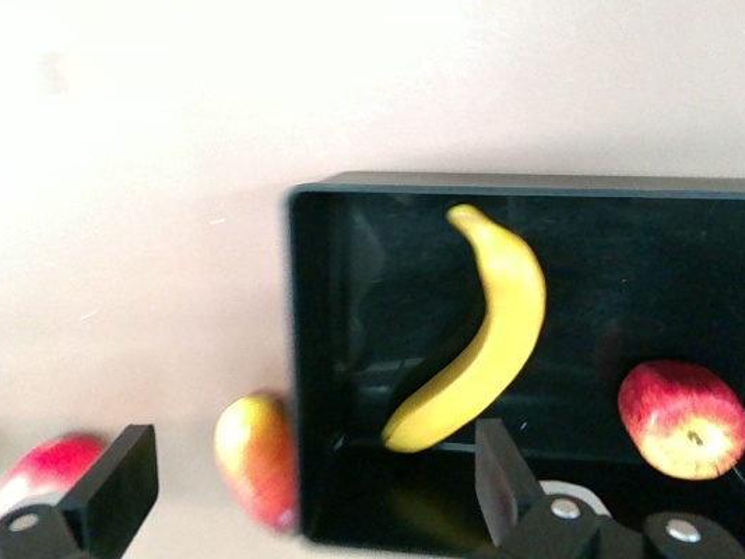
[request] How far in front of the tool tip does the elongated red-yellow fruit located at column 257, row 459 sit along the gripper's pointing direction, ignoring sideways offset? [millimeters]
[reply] 227 mm
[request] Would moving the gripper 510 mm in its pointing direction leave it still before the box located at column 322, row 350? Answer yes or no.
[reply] No
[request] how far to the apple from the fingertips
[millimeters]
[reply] 278 mm
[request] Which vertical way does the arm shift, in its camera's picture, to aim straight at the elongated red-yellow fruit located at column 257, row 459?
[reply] Down
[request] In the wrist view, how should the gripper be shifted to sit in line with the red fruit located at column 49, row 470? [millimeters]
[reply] Left: 232 mm and down: 152 mm
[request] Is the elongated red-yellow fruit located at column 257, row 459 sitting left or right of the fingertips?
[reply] Left
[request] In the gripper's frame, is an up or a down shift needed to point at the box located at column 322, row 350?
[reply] Down
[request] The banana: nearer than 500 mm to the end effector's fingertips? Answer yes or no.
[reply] Yes
